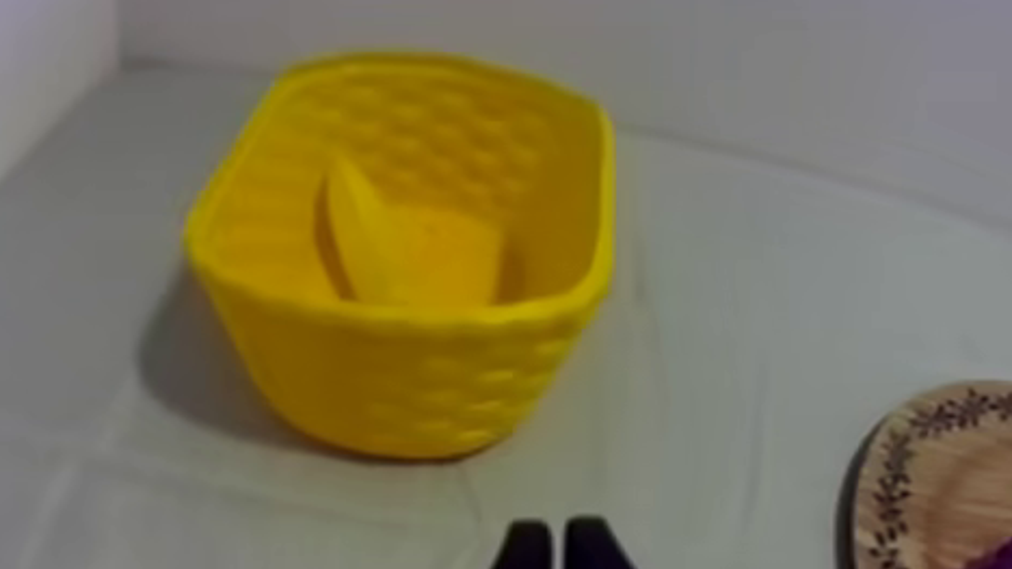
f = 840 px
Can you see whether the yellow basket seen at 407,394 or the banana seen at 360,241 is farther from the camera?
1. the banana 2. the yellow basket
1
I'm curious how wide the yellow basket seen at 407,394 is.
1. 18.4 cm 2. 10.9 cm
1
